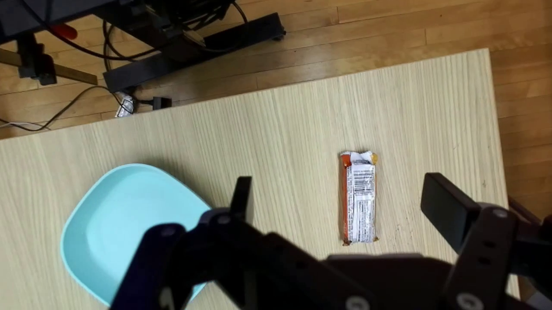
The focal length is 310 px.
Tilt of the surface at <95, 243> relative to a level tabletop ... 4°
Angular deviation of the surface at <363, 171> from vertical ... 84°
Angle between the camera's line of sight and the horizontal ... 84°
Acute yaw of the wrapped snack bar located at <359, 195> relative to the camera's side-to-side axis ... 89°
